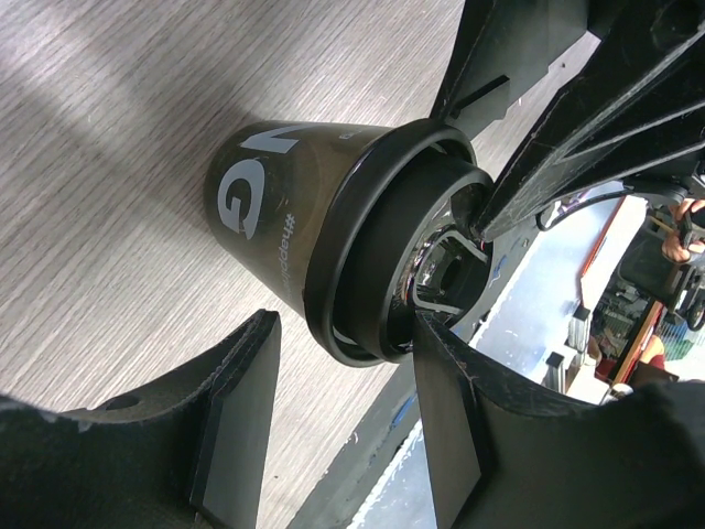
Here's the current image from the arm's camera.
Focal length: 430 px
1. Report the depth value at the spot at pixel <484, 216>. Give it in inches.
5.8 in
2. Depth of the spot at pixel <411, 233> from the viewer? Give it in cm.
12.0 cm
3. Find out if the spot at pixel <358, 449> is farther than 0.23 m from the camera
yes
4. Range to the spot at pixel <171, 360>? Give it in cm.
21.0 cm
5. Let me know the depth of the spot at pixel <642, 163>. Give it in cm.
14.0 cm
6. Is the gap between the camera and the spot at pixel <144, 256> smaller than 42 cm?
yes
